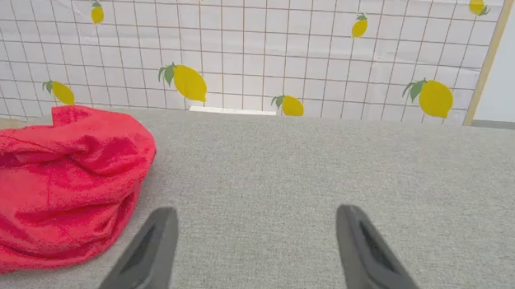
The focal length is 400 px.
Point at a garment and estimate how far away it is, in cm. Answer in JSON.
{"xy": [33, 192], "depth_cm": 27.2}
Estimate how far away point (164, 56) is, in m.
0.972
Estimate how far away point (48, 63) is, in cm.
101.7
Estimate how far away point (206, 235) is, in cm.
30.7
